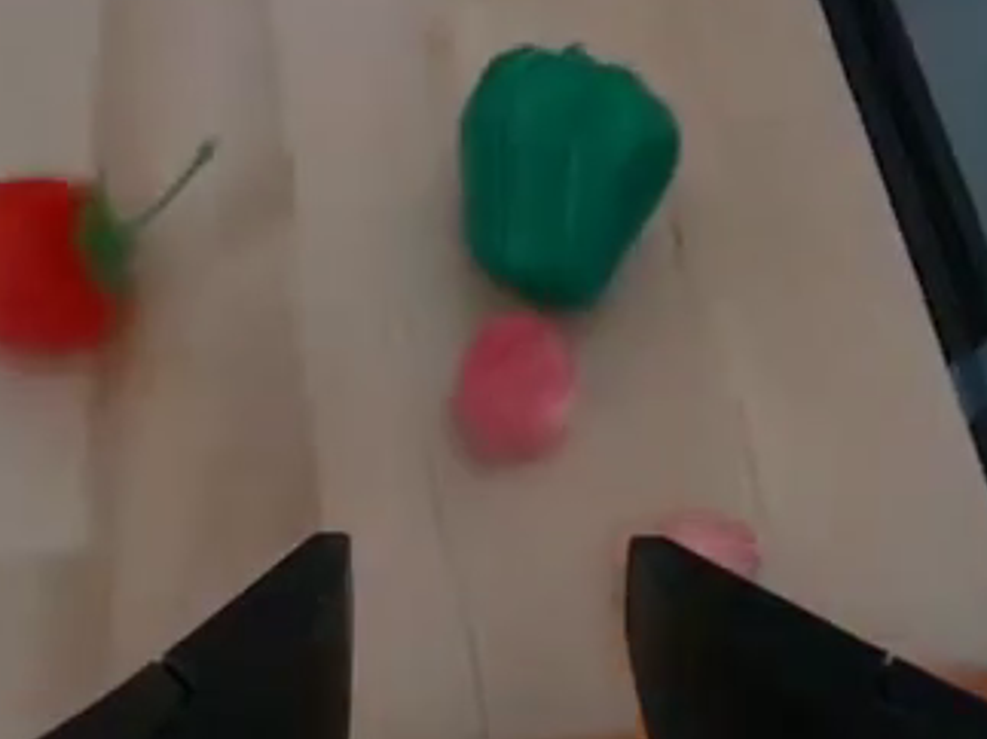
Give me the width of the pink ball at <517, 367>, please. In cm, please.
2.4cm.

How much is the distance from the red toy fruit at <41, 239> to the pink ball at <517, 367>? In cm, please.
10.6cm.

